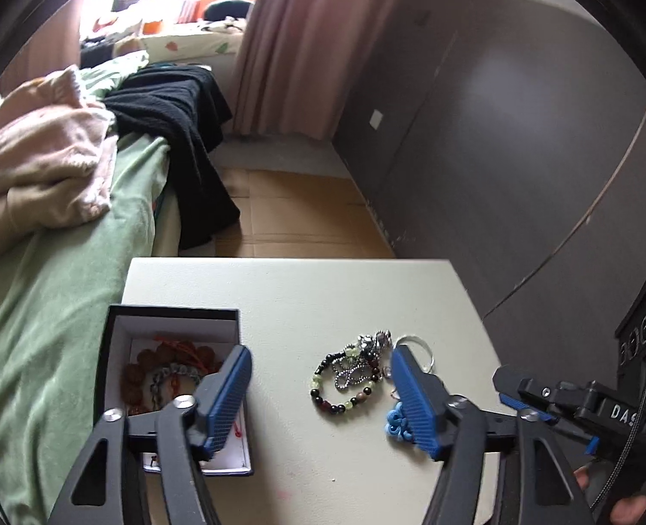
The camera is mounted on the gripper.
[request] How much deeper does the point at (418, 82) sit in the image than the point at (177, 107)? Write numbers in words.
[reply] Thirty-three centimetres
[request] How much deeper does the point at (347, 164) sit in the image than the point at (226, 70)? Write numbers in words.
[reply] Thirty-eight centimetres
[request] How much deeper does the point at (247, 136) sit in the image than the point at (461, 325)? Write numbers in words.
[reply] One hundred eight centimetres
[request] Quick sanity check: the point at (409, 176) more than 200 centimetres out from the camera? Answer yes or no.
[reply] No
